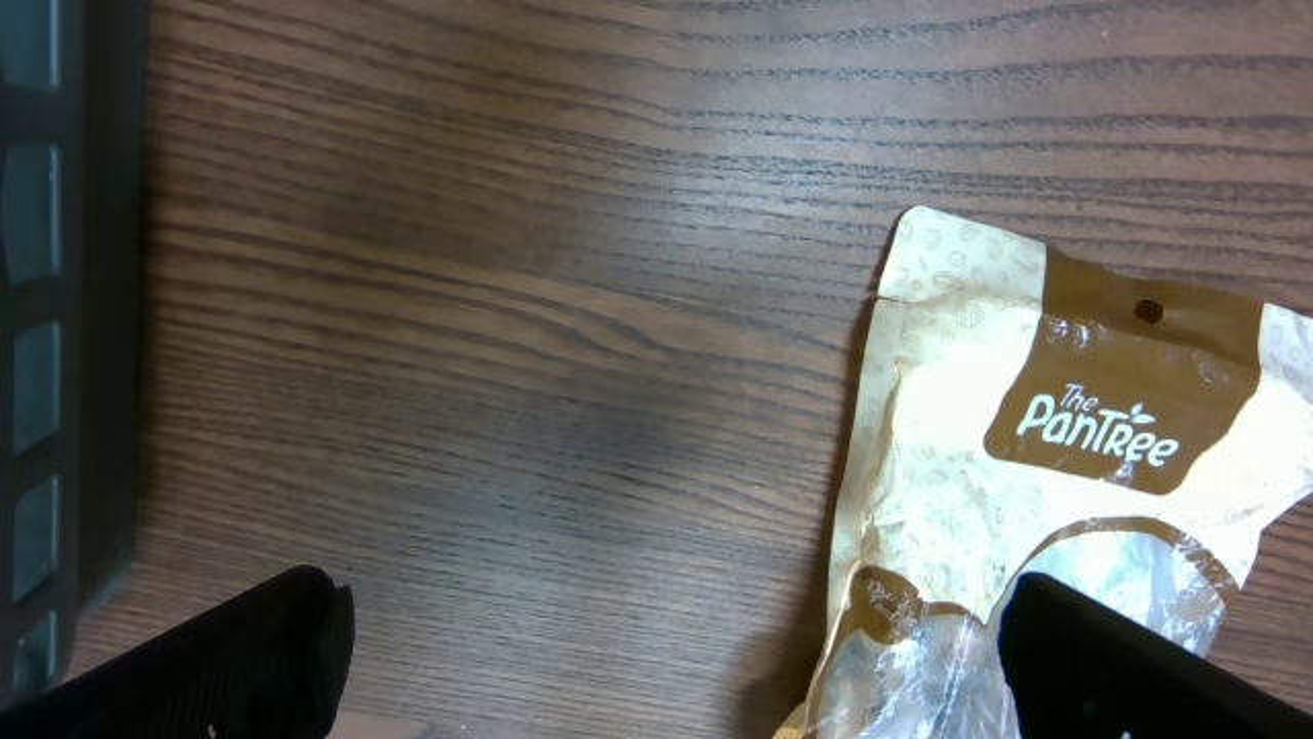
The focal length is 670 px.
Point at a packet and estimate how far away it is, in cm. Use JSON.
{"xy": [1082, 423], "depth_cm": 19.3}
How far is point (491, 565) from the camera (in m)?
0.214
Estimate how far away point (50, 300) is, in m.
0.136
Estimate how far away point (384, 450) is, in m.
0.201
